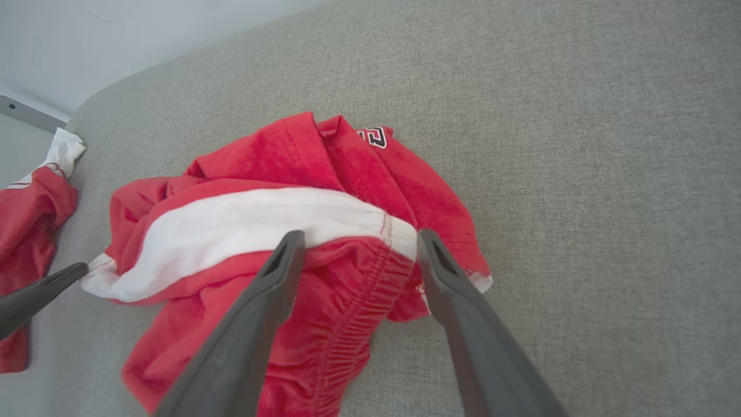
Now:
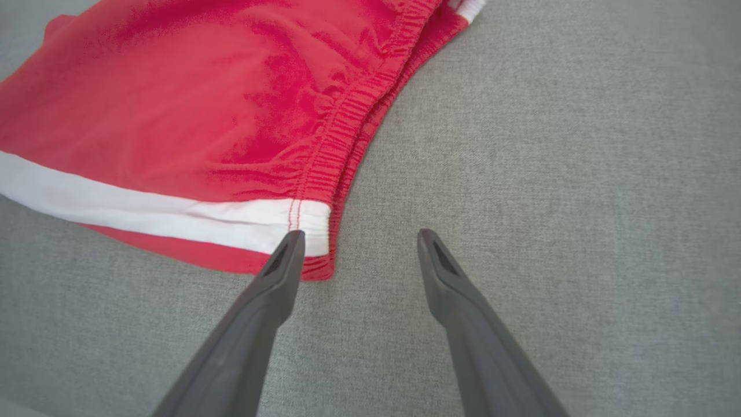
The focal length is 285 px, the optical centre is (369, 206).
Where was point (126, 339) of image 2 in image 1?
out of view
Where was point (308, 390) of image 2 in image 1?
out of view
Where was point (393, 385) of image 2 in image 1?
out of view
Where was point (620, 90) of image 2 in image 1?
out of view
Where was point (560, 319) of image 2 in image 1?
out of view
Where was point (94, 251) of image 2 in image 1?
out of view
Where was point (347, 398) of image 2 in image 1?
out of view
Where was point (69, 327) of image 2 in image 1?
out of view
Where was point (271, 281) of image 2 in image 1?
on the gripper
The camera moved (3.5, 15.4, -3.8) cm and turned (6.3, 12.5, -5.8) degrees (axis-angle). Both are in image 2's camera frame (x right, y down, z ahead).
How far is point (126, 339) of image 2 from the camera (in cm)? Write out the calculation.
Match in image 1: out of view, so can't triangulate
Depth by eye: about 14.5 cm
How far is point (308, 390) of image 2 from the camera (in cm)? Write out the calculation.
Match in image 1: out of view, so can't triangulate
Depth by eye: about 12.8 cm
